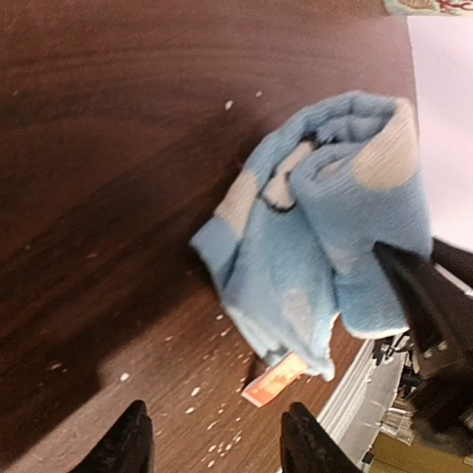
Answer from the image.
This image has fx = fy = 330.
The cloth located at 329,186 — how much sideways and how much up or down to line up in inches? Number only. Positive means right and down. (+1.6, -2.3)
Would lining up on the orange tag mean heading right? Yes.
Forward gap along the gripper's pointing direction between gripper tips and the cloth located at 329,186 in inches? Number only. 2.1
